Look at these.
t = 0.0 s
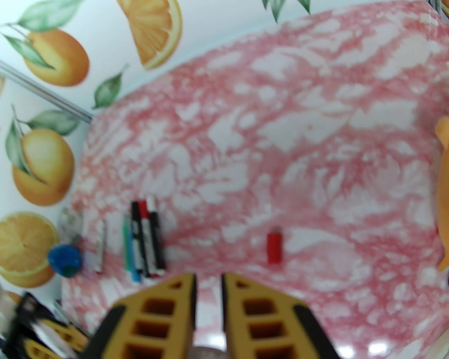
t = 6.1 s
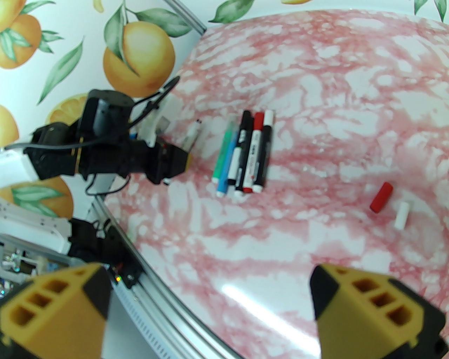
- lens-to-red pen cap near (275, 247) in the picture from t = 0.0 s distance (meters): 0.260
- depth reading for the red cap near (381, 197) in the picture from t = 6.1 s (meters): 0.218
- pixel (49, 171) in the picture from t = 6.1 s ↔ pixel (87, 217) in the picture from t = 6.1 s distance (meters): 0.540
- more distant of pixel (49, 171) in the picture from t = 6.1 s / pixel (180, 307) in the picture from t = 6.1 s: pixel (180, 307) in the picture from t = 6.1 s
